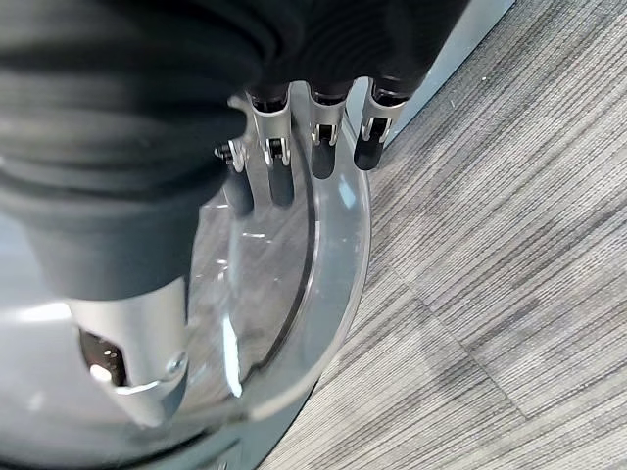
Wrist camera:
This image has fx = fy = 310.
Q: What's the depth to the spot at pixel (x=544, y=429)? Answer in a sentence.
A: The camera's distance to the spot at pixel (x=544, y=429) comes out to 44 centimetres.
Q: What's the depth to the spot at pixel (x=519, y=169)? Answer in a sentence.
A: The camera's distance to the spot at pixel (x=519, y=169) comes out to 46 centimetres.
Q: What's the depth to the spot at pixel (x=507, y=132)? Answer in a sentence.
A: The camera's distance to the spot at pixel (x=507, y=132) comes out to 47 centimetres.
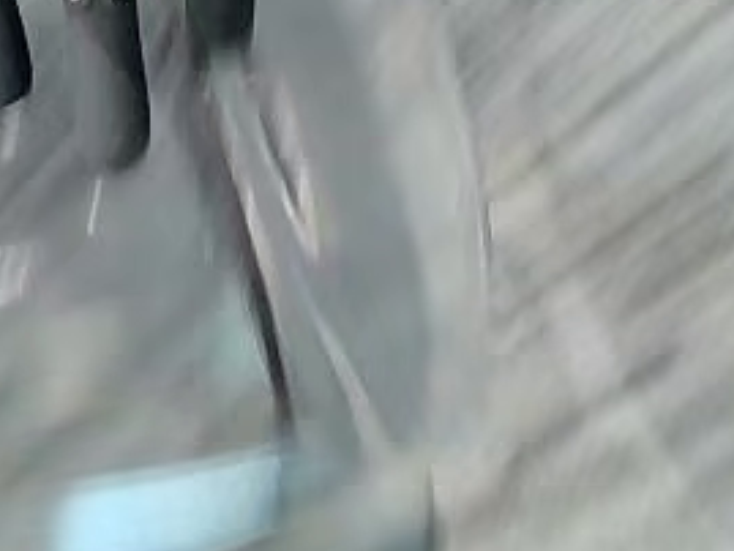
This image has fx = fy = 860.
Q: What's the depth to the spot at pixel (x=402, y=271)? Answer in a sentence.
A: The camera's distance to the spot at pixel (x=402, y=271) comes out to 62 centimetres.
Q: What's the depth to the spot at pixel (x=678, y=91)? Answer in a sentence.
A: The camera's distance to the spot at pixel (x=678, y=91) comes out to 57 centimetres.
Q: What's the depth to the spot at pixel (x=596, y=388)? Answer in a sentence.
A: The camera's distance to the spot at pixel (x=596, y=388) comes out to 60 centimetres.
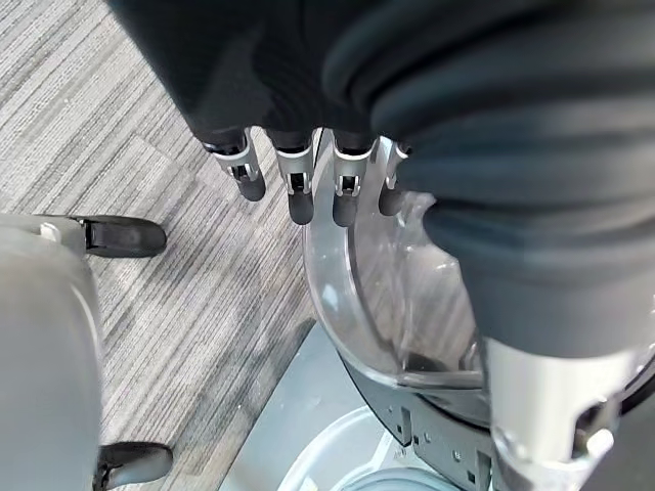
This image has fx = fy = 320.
Q: What's the depth to the spot at pixel (x=49, y=99)? Answer in a sentence.
A: The camera's distance to the spot at pixel (x=49, y=99) comes out to 48 centimetres.
Q: What's the depth to the spot at pixel (x=276, y=460)? Answer in a sentence.
A: The camera's distance to the spot at pixel (x=276, y=460) comes out to 51 centimetres.
Q: What's the depth to the spot at pixel (x=474, y=136)? Answer in a sentence.
A: The camera's distance to the spot at pixel (x=474, y=136) comes out to 5 centimetres.
